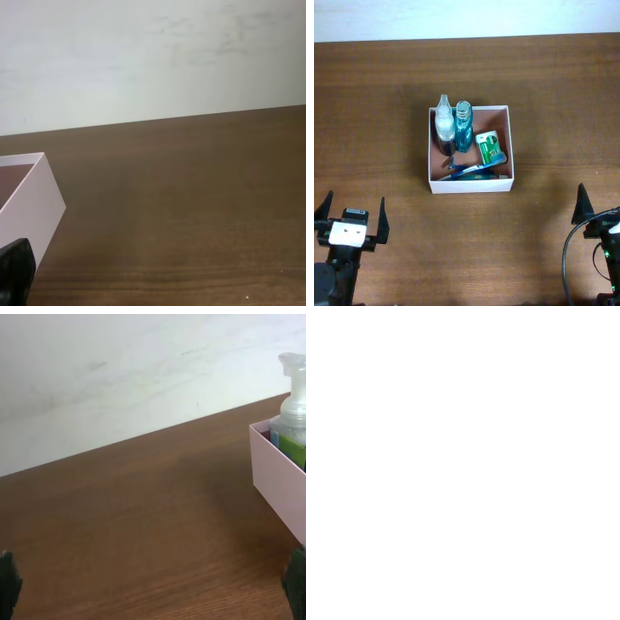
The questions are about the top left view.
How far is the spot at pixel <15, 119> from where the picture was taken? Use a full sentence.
From the viewpoint of this photo, the spot at pixel <15, 119> is 26 inches away.
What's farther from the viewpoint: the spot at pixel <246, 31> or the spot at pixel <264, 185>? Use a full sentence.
Of the two, the spot at pixel <246, 31> and the spot at pixel <264, 185>, the farther is the spot at pixel <246, 31>.
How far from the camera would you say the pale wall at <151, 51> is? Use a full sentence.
The picture puts the pale wall at <151, 51> at a depth of 22 inches.
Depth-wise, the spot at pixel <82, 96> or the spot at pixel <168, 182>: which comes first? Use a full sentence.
Of the spot at pixel <82, 96> and the spot at pixel <168, 182>, the lower depth value goes to the spot at pixel <168, 182>.
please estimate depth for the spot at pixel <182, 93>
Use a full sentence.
The camera sees the spot at pixel <182, 93> at a depth of 23 inches.
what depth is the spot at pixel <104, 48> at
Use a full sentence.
The camera is separated from the spot at pixel <104, 48> by 22 inches.
